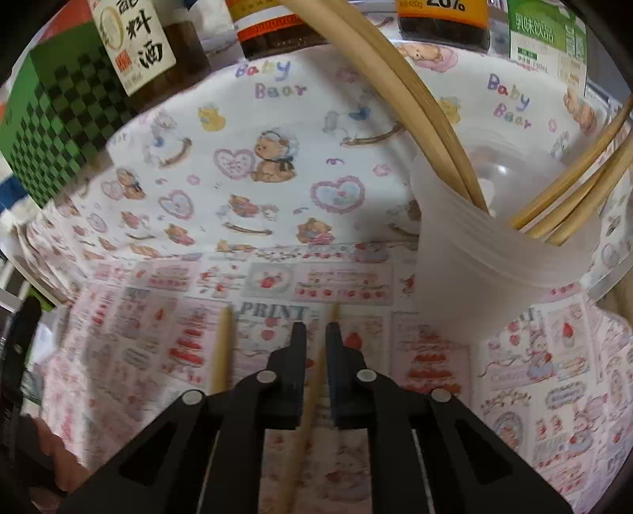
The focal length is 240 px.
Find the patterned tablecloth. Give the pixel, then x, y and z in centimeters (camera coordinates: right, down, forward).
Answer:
(277,190), at (-2.5, -5.2, 15.7)

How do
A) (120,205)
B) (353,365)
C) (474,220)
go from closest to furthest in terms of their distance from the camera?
(474,220)
(353,365)
(120,205)

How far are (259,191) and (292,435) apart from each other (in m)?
0.158

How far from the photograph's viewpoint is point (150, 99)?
0.118 metres

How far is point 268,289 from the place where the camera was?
0.184 m

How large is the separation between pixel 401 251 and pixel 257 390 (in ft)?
0.486

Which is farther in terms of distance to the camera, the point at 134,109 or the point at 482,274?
the point at 134,109

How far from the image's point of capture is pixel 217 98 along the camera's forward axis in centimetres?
10.1

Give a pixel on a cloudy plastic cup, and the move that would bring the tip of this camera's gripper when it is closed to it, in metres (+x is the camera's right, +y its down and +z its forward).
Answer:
(487, 273), offset (0.059, -0.034, -0.060)

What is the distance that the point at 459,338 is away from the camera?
129 millimetres

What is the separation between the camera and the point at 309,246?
7.90 inches

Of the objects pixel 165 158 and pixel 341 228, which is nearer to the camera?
pixel 165 158

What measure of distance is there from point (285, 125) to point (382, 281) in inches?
4.77

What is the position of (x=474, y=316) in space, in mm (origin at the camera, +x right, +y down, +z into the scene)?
(82, 25, 103)

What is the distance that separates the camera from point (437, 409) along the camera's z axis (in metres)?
0.060

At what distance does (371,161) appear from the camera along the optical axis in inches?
5.24

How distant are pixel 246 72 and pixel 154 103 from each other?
9.4 centimetres

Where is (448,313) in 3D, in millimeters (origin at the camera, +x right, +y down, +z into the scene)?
(74, 26, 118)

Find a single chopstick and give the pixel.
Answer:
(305, 419)

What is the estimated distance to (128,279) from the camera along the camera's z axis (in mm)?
232
